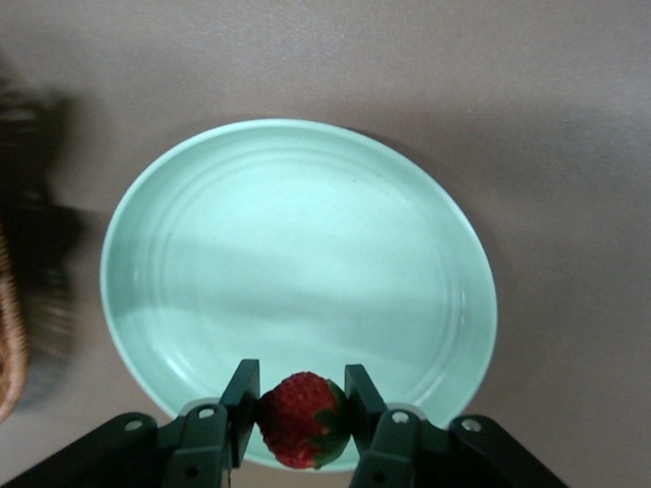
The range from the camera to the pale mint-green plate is 8.1 in.
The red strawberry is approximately 1.2 in in width.
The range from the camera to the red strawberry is 5.2 in.
